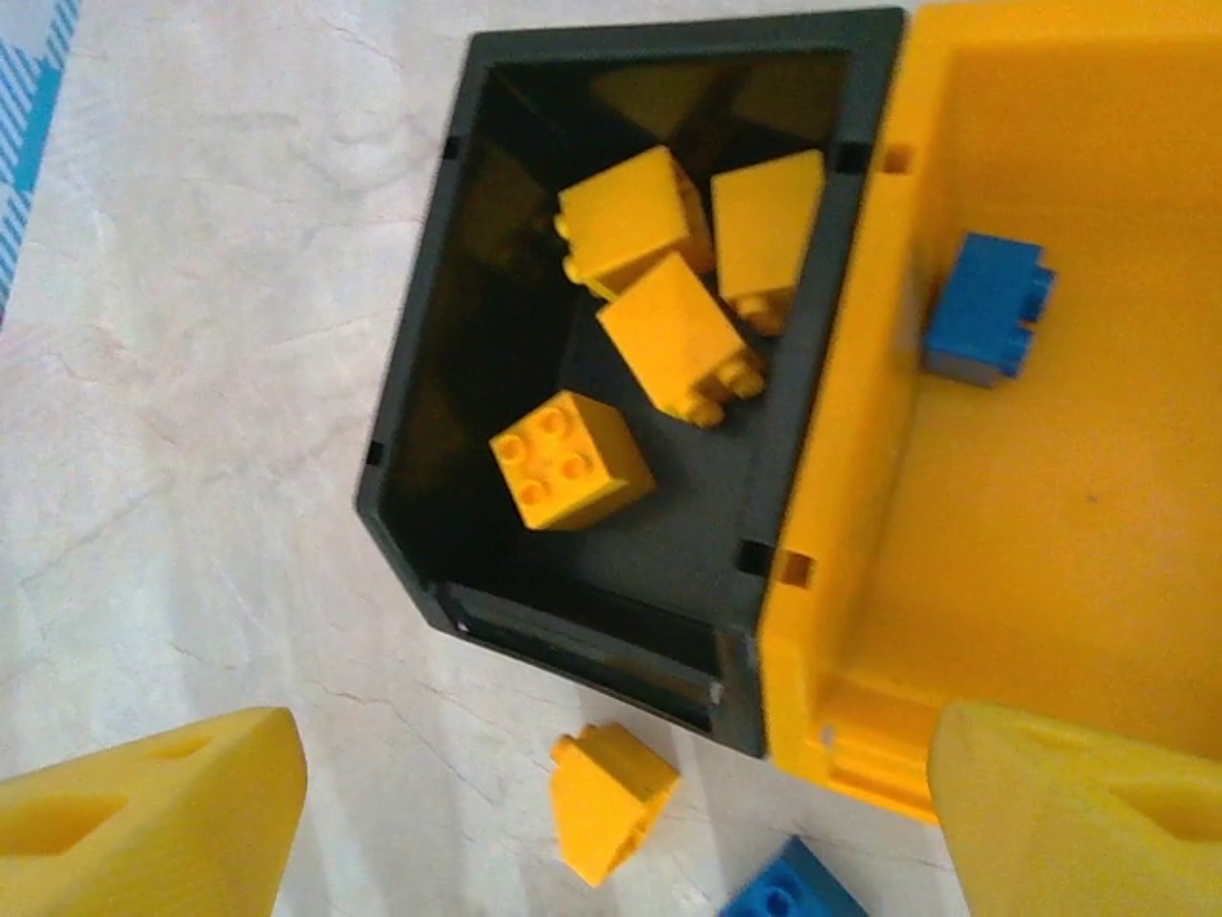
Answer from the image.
- nearest pick (the blue brick at pixel (x=978, y=342), the black bin at pixel (x=638, y=606)): the blue brick
- the blue brick at pixel (x=978, y=342) aperture needed: 2.0 cm
- distance from the blue brick at pixel (x=978, y=342) to the black bin at pixel (x=638, y=606): 13.1 cm
- the blue brick at pixel (x=978, y=342) overall length: 3.7 cm
- true width of the yellow brick at pixel (x=569, y=459): 4.4 cm
- camera range to the yellow brick at pixel (x=569, y=459): 22.6 cm
- range the yellow brick at pixel (x=569, y=459) to the yellow bin at pixel (x=1012, y=543): 12.7 cm
- measured depth of the yellow bin at pixel (x=1012, y=543): 20.5 cm
